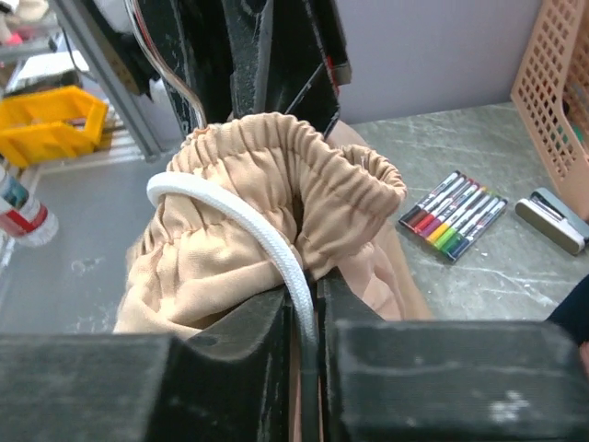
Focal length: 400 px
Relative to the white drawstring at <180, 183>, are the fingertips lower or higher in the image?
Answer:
lower
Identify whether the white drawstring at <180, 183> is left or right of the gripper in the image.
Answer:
left
